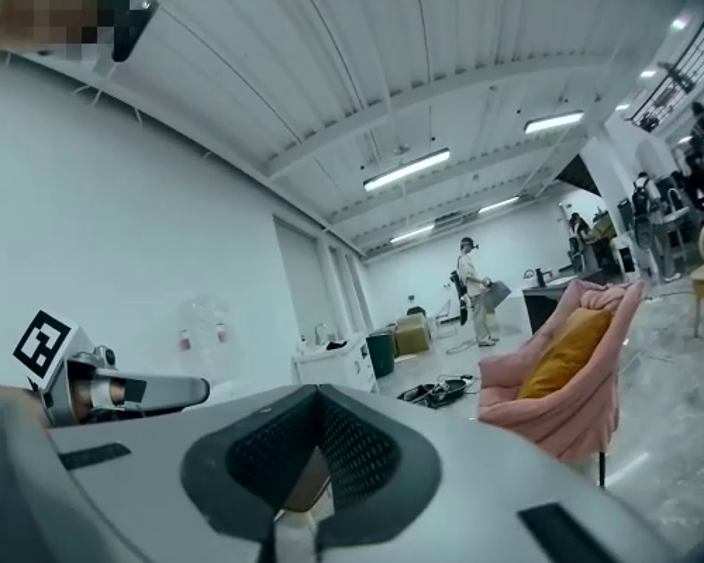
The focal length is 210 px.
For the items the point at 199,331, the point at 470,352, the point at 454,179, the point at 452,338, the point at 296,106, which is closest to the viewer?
the point at 199,331

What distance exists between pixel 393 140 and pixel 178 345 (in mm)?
3149

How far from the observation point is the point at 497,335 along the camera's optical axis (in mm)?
3340

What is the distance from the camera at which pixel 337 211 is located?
404.2cm

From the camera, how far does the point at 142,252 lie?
0.854 metres

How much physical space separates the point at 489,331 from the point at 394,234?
3078 mm

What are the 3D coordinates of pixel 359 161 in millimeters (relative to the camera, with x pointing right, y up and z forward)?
(145, 1683, 2772)

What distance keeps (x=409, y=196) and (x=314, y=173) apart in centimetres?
190.8

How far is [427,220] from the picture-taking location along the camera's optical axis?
509.9 centimetres

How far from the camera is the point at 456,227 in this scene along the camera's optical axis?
5281mm

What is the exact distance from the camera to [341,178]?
3.036 meters

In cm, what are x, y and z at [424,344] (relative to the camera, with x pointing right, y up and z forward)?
(142.5, -120.7, 403.9)

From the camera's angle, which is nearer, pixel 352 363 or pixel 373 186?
pixel 352 363

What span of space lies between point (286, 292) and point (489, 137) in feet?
12.829

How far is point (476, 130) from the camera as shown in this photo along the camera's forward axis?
2634mm

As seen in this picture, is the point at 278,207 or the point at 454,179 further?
the point at 454,179

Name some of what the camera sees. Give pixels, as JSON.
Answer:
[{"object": "pillow", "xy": [569, 351]}]

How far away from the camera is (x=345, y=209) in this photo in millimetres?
4010
